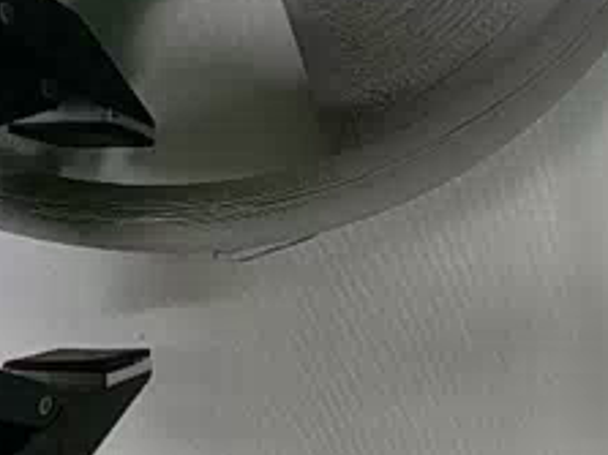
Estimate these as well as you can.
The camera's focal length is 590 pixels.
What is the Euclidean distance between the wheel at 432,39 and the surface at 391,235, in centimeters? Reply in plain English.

The distance of the wheel at 432,39 from the surface at 391,235 is about 6.0 centimeters.

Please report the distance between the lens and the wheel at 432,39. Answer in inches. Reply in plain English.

From the lens, the wheel at 432,39 is about 6.7 inches away.

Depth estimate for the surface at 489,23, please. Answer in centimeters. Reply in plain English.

Looking through the camera, the surface at 489,23 is about 16.8 centimeters away.

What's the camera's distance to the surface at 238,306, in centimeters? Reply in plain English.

Relative to the camera, the surface at 238,306 sits at a depth of 18.3 centimeters.

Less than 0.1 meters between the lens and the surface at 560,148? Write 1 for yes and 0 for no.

0

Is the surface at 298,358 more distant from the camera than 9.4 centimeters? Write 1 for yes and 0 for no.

1

